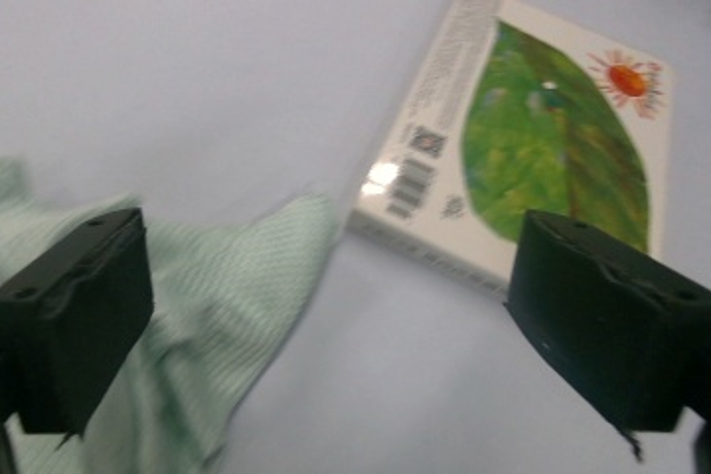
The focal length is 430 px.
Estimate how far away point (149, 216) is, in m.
0.182
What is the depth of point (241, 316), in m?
0.169
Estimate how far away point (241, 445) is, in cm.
15.1
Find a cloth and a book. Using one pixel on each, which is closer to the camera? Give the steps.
Cloth: pixel (236, 273), depth ≈ 17.4 cm
Book: pixel (532, 125), depth ≈ 20.8 cm
Depths: 17.4 < 20.8
Closer to the camera: cloth
